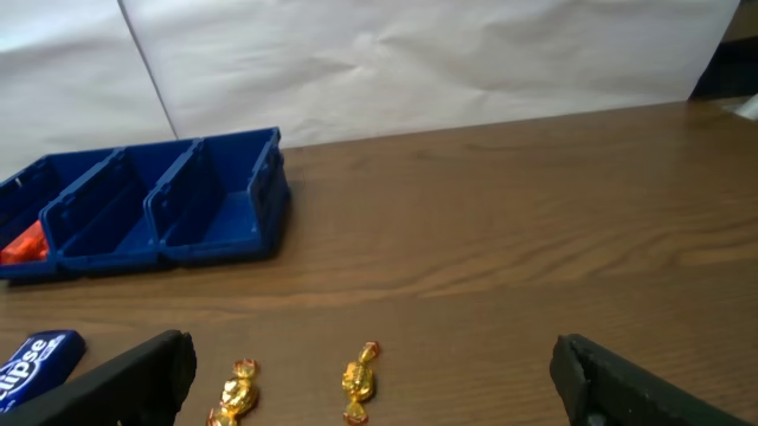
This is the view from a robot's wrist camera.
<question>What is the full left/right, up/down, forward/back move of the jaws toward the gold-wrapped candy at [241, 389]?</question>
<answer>Left: 94 mm; down: 152 mm; forward: 99 mm</answer>
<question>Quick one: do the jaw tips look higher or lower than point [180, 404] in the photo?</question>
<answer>Higher</answer>
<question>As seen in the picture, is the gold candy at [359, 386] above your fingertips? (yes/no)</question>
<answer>No</answer>
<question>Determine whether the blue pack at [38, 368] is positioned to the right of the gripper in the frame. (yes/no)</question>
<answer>No</answer>
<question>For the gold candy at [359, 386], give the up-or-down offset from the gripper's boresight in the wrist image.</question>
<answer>Down: 146 mm</answer>
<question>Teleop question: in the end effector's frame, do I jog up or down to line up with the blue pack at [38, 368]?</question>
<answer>Down</answer>
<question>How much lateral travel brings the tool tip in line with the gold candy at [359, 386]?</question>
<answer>Left: 14 mm</answer>
